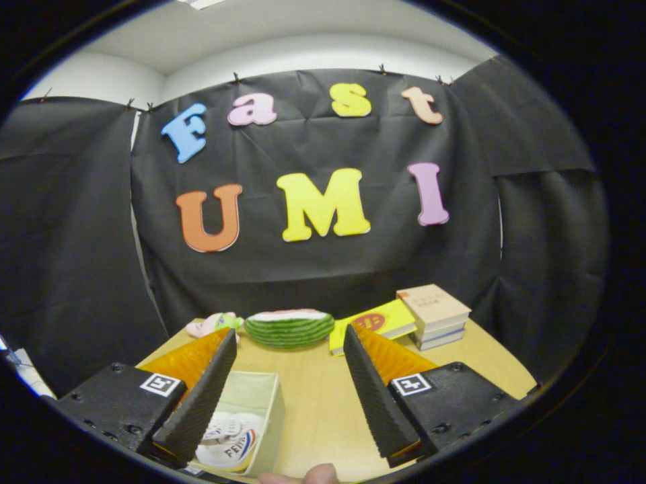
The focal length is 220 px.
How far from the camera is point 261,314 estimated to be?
615mm

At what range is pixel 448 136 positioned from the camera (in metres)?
0.765

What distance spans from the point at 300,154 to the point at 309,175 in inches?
4.23

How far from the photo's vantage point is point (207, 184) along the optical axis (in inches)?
30.79

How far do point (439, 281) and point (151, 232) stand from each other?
1353 mm

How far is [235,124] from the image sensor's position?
2.461 feet

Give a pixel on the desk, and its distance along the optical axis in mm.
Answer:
(318, 402), 368 mm

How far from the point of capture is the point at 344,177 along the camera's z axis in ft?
2.671

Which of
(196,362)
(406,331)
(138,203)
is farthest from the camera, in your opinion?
(138,203)

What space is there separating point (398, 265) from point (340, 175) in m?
0.480

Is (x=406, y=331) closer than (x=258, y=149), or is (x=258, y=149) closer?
(x=406, y=331)

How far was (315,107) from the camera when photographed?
763mm

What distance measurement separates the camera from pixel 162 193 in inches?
29.94

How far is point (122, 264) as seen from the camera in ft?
2.153

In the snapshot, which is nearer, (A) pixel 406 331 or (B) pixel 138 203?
(A) pixel 406 331

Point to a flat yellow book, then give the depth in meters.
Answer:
(375, 323), 0.637 meters

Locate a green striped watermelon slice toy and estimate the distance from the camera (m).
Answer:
(289, 327), 0.578 m

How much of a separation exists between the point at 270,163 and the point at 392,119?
59.2 cm

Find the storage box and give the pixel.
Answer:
(264,402)

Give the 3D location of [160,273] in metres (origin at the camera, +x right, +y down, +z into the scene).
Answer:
(-0.758, 0.175, 0.801)

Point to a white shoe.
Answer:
(228, 441)

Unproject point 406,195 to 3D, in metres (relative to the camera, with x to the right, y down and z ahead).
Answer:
(0.347, -0.213, 0.822)
